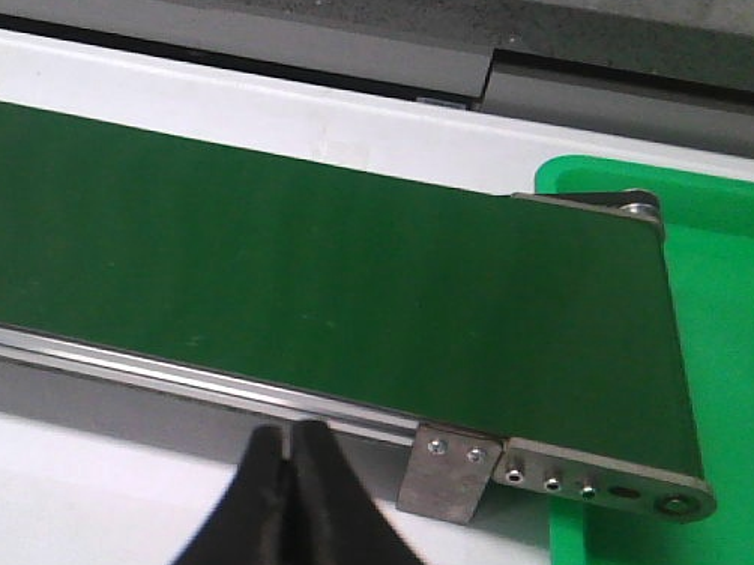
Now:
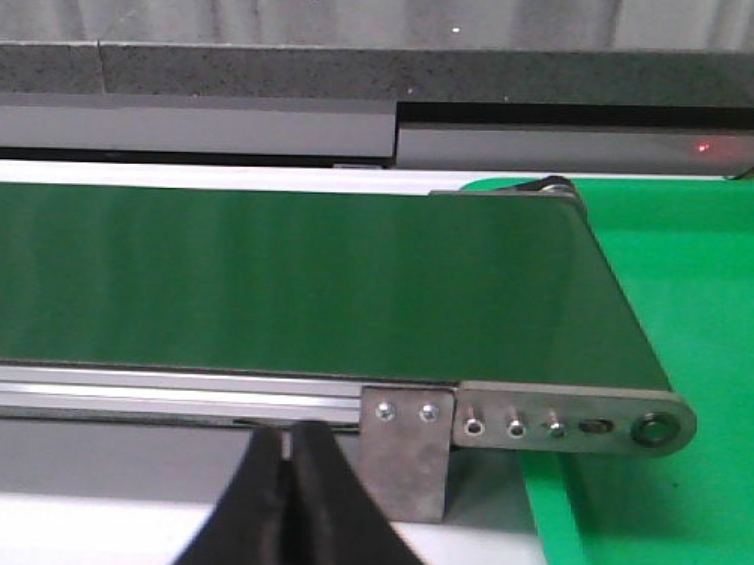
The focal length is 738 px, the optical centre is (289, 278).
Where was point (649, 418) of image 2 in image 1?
[673, 497]
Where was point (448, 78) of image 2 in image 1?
[554, 33]
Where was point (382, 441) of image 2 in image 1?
[428, 465]
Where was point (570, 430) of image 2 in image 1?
[599, 491]
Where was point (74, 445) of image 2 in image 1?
[153, 396]
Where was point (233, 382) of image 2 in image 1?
[305, 400]
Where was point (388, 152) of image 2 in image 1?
[476, 92]
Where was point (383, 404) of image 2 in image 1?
[436, 441]
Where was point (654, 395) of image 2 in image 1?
[681, 481]
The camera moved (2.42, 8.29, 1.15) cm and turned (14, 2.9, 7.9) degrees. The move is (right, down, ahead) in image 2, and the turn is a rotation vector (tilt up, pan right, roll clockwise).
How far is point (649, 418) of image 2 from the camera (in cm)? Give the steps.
Match in image 1: (673, 497)
Lens distortion: small
Corrected for the turn = (673, 497) rotated by (-14, -2.9, -7.9) degrees = (703, 643)
Shift in y = 643 - 418 = 225 px
Pixels from centre = 643 - 278 = 365 px
Depth = (focal length × move down - pixels from centre × move ahead) / shift = (738 × 8.29 - 365 × 1.15) / 225 = (6118.02 - 419.75) / 225 = 5698.27 / 225 = 25.3 cm
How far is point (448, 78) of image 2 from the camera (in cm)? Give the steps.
Match in image 1: (554, 33)
Lens distortion: small
Corrected for the turn = (554, 33) rotated by (-14, -2.9, -7.9) degrees = (478, 195)
Shift in y = 195 - 78 = 117 px
Pixels from centre = 195 - 278 = -83 px
Depth = (focal length × move down - pixels from centre × move ahead) / shift = (738 × 8.29 - (-83) × 1.15) / 117 = (6118.02 - (-95.45)) / 117 = 6213.47 / 117 = 53.1 cm
